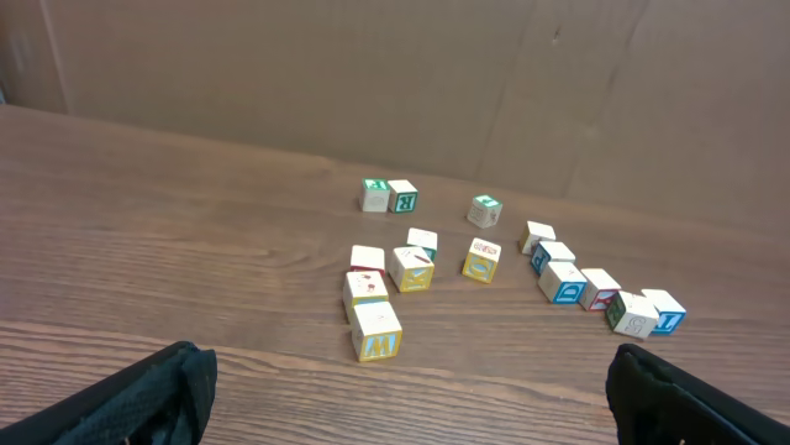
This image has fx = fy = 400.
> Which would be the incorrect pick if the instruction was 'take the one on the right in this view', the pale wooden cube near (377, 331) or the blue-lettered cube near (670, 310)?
the pale wooden cube
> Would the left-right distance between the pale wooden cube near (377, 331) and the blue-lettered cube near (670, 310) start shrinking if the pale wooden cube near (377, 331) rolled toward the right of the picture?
yes
